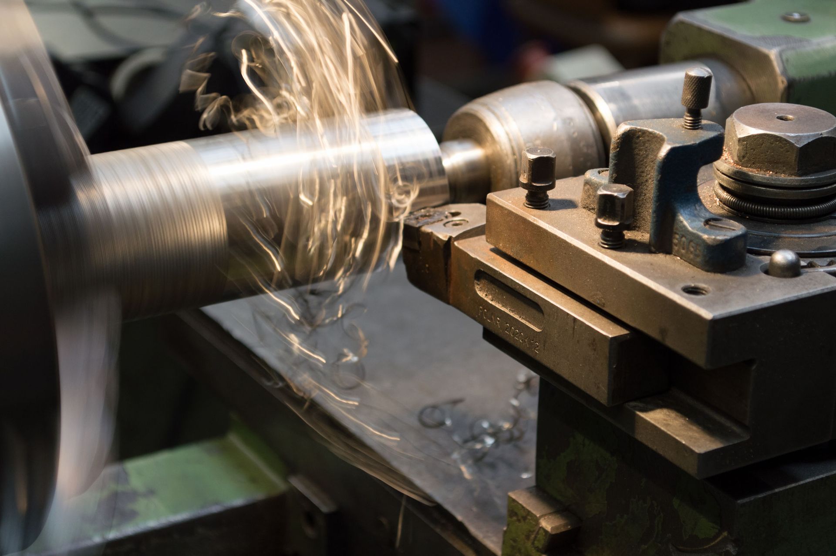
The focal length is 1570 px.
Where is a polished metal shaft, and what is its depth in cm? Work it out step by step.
Location: (233, 210)
Opposite edges: (46, 254), (440, 160)
Size in pixels = √((440 - 46)² + (254 - 160)²) = 405 px
Real size ≈ 15.0 cm
Depth = focal length × real size / size in pixels = 1570 × 15.0 / 405 = 58.1 cm
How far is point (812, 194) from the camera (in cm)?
54.6
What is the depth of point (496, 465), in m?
0.659
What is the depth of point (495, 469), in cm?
65.7
